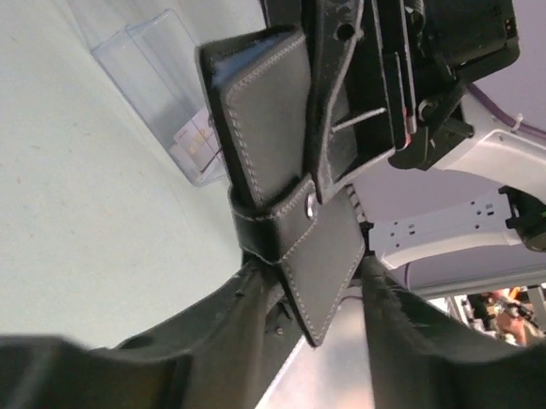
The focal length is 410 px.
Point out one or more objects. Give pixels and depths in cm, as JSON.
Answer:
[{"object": "pale credit cards", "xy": [196, 147], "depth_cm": 53.5}]

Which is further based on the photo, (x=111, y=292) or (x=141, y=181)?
(x=141, y=181)

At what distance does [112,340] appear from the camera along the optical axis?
15.96 inches

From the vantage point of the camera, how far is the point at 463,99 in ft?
1.100

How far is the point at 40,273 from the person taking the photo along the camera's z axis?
37.4 centimetres

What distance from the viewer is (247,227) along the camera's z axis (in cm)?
12.5

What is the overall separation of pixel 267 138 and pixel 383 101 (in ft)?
0.338

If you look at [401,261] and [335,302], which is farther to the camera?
[401,261]

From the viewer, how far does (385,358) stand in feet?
0.279

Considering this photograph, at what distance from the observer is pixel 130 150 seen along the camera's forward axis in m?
0.481

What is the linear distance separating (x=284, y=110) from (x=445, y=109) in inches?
7.93

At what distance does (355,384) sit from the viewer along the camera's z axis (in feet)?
2.382

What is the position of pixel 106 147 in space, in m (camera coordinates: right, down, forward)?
(-0.178, -0.061, 0.458)

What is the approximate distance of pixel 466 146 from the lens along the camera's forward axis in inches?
13.01

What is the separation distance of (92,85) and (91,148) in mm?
75

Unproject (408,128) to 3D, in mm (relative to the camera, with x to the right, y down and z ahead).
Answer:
(74, -42, 215)

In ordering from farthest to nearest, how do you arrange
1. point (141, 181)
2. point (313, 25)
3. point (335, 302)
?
point (141, 181)
point (313, 25)
point (335, 302)

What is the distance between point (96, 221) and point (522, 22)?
72.3 centimetres
